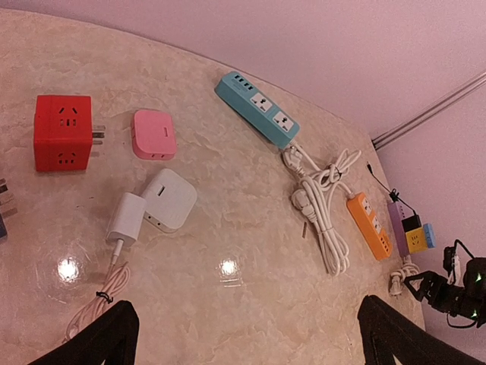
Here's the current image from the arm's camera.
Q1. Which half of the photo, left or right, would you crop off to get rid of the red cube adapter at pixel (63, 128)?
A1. Left.

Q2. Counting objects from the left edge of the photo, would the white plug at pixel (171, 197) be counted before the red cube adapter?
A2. No.

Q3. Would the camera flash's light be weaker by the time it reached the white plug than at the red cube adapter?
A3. Yes.

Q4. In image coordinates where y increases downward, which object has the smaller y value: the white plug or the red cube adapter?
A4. The red cube adapter.

